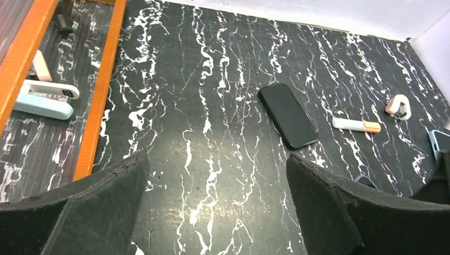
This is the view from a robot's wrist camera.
Counting only the direction the gripper points, the bare black phone located at <286, 113> is ahead of the jaw tips by 9.7 inches.
The lateral move that lines the hand up with the bare black phone located at <286, 113> is 5.5 inches to the right.
